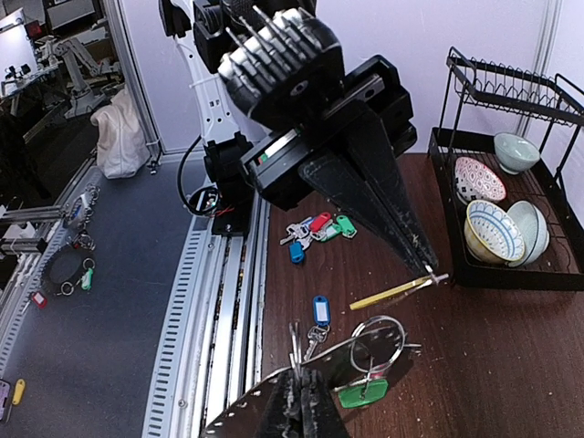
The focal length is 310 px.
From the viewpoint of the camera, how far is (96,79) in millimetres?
1033

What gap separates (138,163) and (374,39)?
629 millimetres

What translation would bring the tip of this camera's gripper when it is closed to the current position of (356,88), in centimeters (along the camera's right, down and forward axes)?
(2.9, -12.0, 5.6)

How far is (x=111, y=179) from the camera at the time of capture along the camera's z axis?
711 millimetres

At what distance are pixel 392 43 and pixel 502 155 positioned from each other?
1.142 ft

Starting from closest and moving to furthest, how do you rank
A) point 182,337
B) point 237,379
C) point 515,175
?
point 237,379
point 182,337
point 515,175

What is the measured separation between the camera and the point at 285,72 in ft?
0.26

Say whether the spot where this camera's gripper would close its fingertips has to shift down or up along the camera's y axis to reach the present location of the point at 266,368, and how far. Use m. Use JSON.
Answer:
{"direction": "down", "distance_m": 0.148}

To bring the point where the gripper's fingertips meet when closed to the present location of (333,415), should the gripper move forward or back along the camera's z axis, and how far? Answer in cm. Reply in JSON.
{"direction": "back", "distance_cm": 2.7}

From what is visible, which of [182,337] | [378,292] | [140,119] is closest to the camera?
[182,337]

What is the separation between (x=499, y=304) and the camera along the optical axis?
407mm

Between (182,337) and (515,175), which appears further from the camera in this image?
(515,175)

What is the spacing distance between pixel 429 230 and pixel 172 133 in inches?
25.50

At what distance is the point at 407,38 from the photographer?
57.8 centimetres

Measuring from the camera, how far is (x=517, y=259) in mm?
385

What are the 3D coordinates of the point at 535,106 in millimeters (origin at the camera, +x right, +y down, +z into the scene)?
(379, -173, 368)

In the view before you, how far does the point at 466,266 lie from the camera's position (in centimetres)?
38.5

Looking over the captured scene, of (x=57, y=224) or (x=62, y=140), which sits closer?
(x=57, y=224)

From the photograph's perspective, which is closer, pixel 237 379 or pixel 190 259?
pixel 237 379

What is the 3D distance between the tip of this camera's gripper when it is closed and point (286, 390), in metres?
0.02

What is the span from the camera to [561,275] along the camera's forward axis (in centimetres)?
35.0

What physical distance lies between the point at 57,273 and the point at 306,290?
50.5cm

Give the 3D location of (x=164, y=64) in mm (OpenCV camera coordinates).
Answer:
(-302, -347, 609)

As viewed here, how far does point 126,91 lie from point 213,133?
456mm

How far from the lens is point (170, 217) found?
0.59 metres

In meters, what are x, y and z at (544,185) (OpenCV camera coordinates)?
(0.561, -0.068, 0.542)

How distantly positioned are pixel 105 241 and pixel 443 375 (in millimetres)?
647
